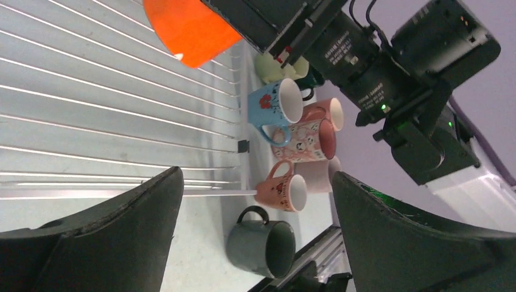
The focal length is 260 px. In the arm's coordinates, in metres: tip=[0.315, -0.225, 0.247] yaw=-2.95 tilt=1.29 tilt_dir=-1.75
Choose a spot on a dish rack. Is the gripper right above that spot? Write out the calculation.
Dish rack: pixel (115, 115)
Spot straight below the gripper: (95, 192)
Offset right in the image ≈ 0.015 m
Offset up in the image ≈ 0.096 m
Image right, in the arm's axes = (cos(yaw), sin(yaw)) = (cos(-2.95), sin(-2.95)) = (-0.982, -0.190)
Image up, in the arm's axes = (-sin(yaw), cos(yaw)) = (0.190, -0.982)
Move = offset right × image right + offset up × image up = 0.015 × (-0.982, -0.190) + 0.096 × (0.190, -0.982) = (0.004, -0.097) m
New position = tip + move = (0.315, -0.225) + (0.004, -0.097) = (0.319, -0.322) m
Distance to move = √(0.004² + (-0.097)²) = 0.097 m
Lined up (within 0.02 m)? 0.097 ≥ 0.02, so no
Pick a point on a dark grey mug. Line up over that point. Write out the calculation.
Dark grey mug: pixel (260, 246)
Spot straight below the gripper: (95, 192)
Offset right in the image ≈ 0.217 m
Offset up in the image ≈ -0.075 m
Image right, in the arm's axes = (cos(yaw), sin(yaw)) = (cos(-2.95), sin(-2.95)) = (-0.982, -0.190)
Image up, in the arm's axes = (-sin(yaw), cos(yaw)) = (0.190, -0.982)
Move = offset right × image right + offset up × image up = 0.217 × (-0.982, -0.190) + (-0.075) × (0.190, -0.982) = (-0.227, 0.032) m
New position = tip + move = (0.315, -0.225) + (-0.227, 0.032) = (0.088, -0.193) m
Distance to move = √((-0.227)² + 0.032²) = 0.229 m
Lined up before the move (within 0.02 m)? 0.229 ≥ 0.02, so no
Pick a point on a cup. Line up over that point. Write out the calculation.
Cup: pixel (282, 191)
Spot straight below the gripper: (95, 192)
Offset right in the image ≈ 0.283 m
Offset up in the image ≈ 0.011 m
Image right, in the arm's axes = (cos(yaw), sin(yaw)) = (cos(-2.95), sin(-2.95)) = (-0.982, -0.190)
Image up, in the arm's axes = (-sin(yaw), cos(yaw)) = (0.190, -0.982)
Move = offset right × image right + offset up × image up = 0.283 × (-0.982, -0.190) + 0.011 × (0.190, -0.982) = (-0.276, -0.065) m
New position = tip + move = (0.315, -0.225) + (-0.276, -0.065) = (0.039, -0.290) m
Distance to move = √((-0.276)² + (-0.065)²) = 0.284 m
Lined up before the move (within 0.02 m)? 0.284 ≥ 0.02, so no
